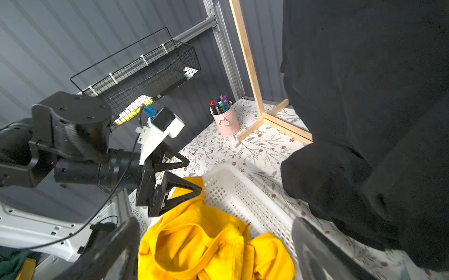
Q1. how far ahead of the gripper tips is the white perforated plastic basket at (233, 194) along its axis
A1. About 28.1 centimetres along the axis.

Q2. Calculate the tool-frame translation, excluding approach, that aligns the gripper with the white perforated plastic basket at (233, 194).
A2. Move 4.2 centimetres right and 25.9 centimetres down.

